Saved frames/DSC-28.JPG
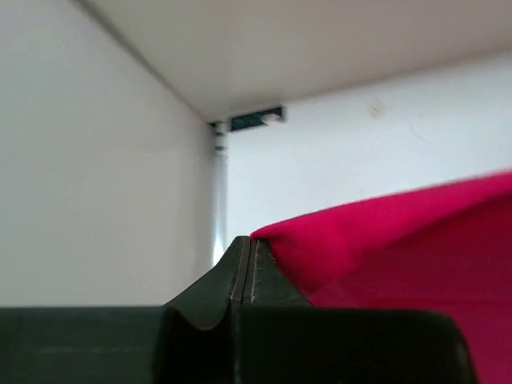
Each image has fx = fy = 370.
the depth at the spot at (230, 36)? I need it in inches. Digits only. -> 20.2
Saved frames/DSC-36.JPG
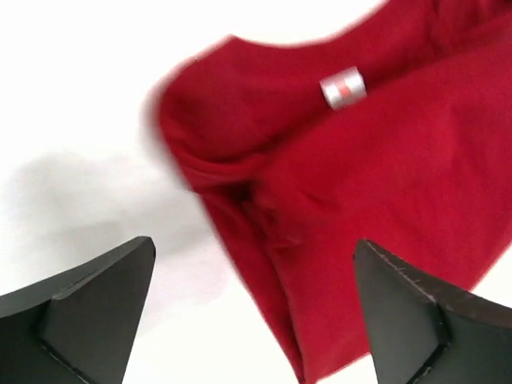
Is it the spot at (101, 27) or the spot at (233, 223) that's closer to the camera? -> spot at (101, 27)
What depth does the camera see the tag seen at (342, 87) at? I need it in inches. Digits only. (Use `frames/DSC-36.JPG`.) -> 8.2
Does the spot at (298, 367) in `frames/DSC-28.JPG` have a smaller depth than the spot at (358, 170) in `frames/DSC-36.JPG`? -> yes
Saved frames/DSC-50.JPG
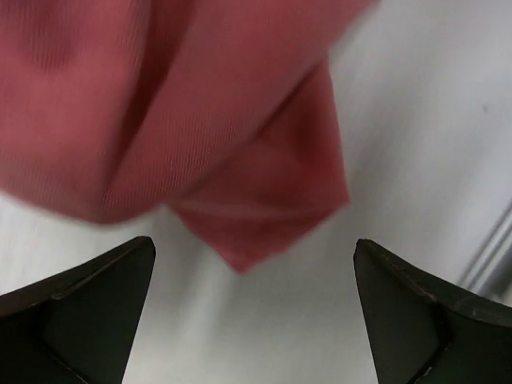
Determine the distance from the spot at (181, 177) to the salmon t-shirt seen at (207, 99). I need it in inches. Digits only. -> 1.1
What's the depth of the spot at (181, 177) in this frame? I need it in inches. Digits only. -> 5.3
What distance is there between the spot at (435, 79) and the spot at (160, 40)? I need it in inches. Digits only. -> 4.3
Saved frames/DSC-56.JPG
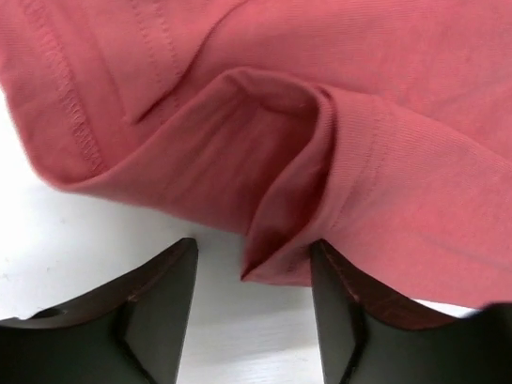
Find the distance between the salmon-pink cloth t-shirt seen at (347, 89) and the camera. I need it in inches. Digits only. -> 4.9
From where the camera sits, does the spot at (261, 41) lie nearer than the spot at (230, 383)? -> yes
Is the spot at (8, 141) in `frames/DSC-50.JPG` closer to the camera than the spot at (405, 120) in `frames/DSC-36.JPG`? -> yes
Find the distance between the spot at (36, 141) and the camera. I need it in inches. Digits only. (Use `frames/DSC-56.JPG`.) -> 4.6
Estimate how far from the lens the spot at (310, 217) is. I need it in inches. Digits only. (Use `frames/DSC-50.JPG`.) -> 6.4
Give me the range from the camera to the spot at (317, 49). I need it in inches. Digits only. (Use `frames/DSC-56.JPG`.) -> 4.6
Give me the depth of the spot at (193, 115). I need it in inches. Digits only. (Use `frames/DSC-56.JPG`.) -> 4.6
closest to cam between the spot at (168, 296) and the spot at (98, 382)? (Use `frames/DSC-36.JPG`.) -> spot at (98, 382)
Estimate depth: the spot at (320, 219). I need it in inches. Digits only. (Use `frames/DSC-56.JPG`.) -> 5.3
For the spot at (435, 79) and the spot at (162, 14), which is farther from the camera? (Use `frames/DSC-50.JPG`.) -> spot at (435, 79)
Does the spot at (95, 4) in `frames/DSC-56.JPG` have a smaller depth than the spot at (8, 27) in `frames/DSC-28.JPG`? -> yes
